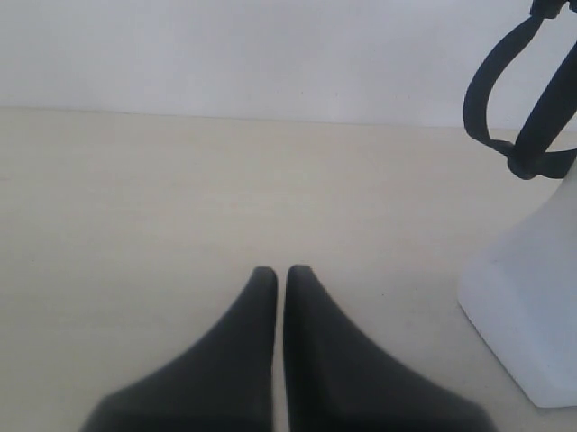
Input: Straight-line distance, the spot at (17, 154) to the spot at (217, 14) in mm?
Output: Approx. 301 millimetres
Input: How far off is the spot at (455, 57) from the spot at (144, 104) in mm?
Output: Approx. 457 millimetres
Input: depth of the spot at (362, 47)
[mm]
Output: Approx. 627 millimetres
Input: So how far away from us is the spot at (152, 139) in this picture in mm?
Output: Approx. 591 millimetres
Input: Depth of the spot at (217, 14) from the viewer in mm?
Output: Approx. 587 millimetres
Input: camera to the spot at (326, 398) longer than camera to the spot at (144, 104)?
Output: No
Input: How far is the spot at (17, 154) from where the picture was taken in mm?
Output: Approx. 530 millimetres
